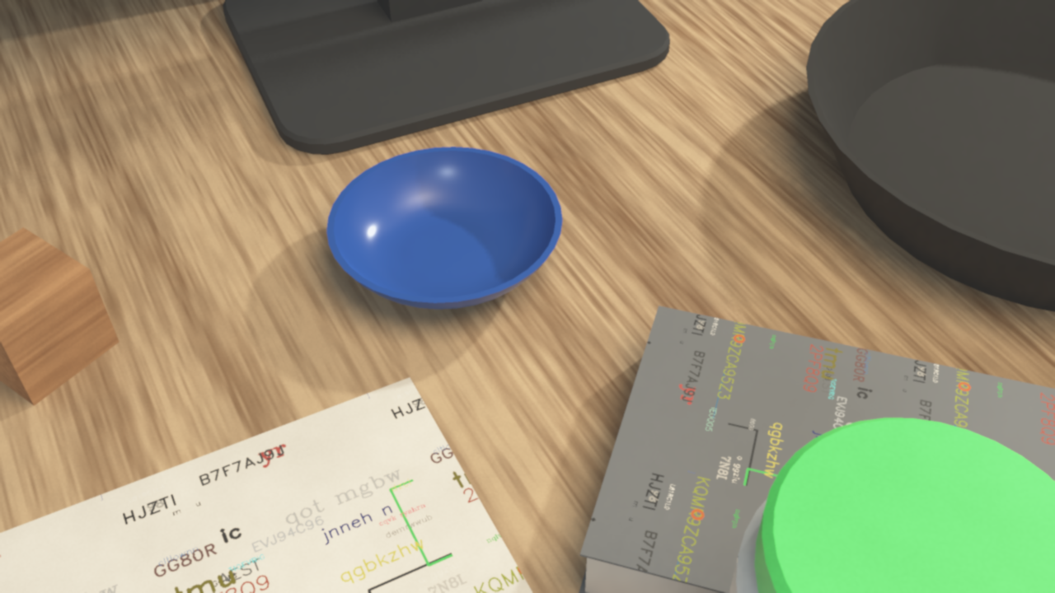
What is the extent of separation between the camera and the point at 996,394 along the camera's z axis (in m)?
0.40

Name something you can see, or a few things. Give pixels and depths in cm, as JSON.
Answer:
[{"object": "bowl", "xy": [444, 226], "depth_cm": 50.1}]

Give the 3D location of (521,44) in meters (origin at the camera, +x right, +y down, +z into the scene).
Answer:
(-0.003, -0.136, 0.596)

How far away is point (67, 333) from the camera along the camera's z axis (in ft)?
1.42

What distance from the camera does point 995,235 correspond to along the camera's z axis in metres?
0.49

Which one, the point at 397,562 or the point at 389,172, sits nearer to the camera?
the point at 397,562

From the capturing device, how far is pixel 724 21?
2.063 feet

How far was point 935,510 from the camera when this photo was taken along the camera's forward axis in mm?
223

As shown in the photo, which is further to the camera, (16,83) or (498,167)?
(16,83)

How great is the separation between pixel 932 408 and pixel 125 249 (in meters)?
0.35

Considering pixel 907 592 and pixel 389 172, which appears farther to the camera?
pixel 389 172

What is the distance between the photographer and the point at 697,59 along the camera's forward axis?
602 millimetres

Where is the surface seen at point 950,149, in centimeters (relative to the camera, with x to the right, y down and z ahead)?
(20.7, -7.2, 53.7)

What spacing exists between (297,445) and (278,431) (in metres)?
0.01

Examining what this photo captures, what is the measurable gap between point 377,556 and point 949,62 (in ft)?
1.34

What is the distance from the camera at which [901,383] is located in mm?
404

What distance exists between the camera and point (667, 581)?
0.35 m

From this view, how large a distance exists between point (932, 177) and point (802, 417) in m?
0.19
